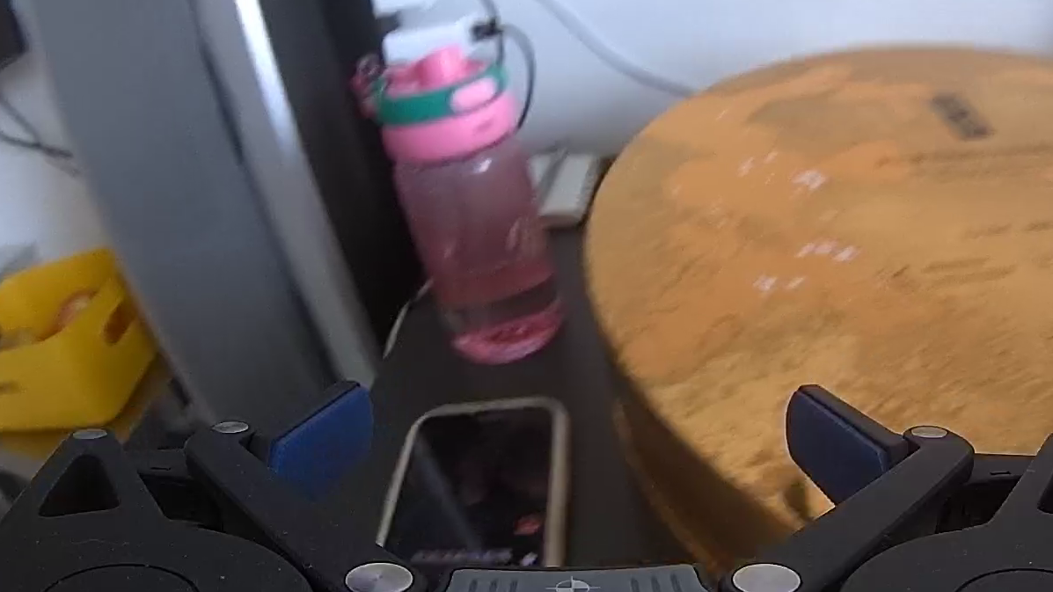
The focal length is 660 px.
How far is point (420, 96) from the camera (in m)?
0.29
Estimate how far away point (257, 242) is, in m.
0.41
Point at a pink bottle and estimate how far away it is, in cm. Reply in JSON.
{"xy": [445, 113], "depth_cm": 29.5}
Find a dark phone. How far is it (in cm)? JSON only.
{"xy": [479, 478], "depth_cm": 28.8}
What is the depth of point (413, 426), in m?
0.33
